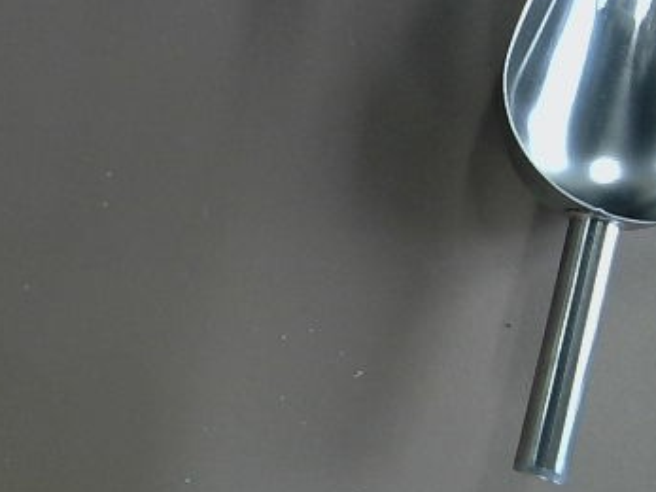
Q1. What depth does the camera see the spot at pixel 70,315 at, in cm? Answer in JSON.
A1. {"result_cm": 34.3}

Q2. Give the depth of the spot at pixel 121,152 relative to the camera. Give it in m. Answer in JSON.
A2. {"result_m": 0.344}

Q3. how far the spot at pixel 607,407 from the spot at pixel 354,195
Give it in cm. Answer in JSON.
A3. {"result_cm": 13.4}

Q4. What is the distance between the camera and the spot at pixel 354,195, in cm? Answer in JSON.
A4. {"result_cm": 35.2}

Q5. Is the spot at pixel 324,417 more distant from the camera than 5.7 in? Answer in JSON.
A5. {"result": true}

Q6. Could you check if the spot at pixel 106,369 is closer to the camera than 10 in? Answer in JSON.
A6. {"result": false}

